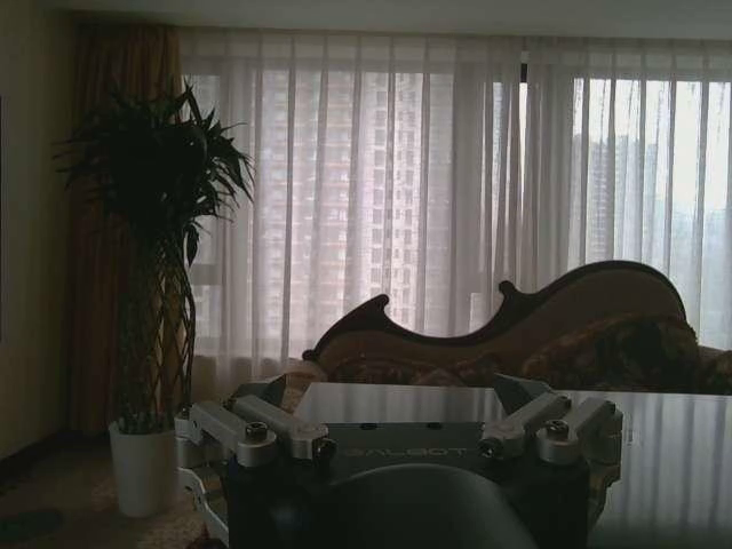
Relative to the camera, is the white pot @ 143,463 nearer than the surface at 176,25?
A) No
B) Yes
B
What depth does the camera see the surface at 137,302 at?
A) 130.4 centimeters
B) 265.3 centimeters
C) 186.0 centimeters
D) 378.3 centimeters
C
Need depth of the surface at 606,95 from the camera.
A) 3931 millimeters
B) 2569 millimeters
B
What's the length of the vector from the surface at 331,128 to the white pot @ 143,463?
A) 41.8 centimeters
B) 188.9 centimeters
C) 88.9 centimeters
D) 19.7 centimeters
B
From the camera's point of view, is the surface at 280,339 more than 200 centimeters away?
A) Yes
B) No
A
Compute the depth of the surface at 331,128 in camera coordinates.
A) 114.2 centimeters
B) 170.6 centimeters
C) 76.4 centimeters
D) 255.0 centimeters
D
